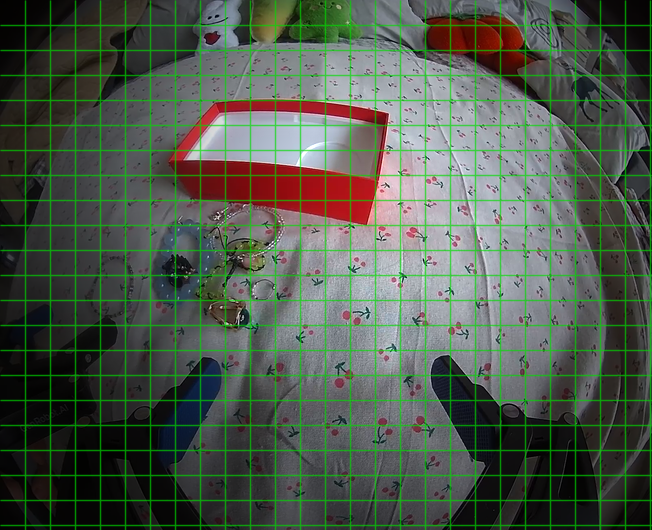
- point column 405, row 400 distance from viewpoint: 15.0 centimetres
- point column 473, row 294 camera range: 18.1 centimetres
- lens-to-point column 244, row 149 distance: 19.2 centimetres
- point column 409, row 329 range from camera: 17.0 centimetres
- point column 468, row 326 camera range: 17.1 centimetres
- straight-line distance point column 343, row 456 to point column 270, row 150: 23.8 centimetres
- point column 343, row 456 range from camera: 13.1 centimetres
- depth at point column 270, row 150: 19.1 centimetres
